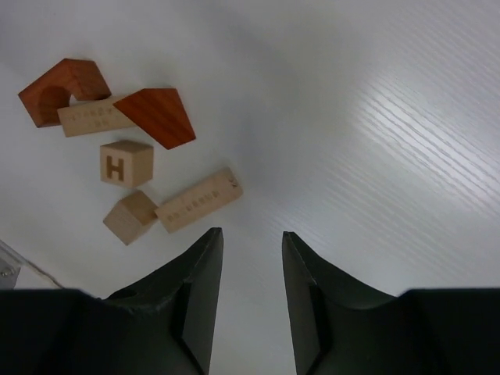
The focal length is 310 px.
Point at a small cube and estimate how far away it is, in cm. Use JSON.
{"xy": [131, 216], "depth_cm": 25.0}
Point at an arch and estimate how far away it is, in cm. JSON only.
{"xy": [63, 87], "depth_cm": 22.9}
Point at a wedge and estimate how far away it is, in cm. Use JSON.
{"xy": [160, 116], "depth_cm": 22.2}
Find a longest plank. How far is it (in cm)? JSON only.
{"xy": [199, 200], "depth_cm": 24.7}
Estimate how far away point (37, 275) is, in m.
0.34
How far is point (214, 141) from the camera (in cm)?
24.1
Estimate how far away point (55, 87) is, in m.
0.23
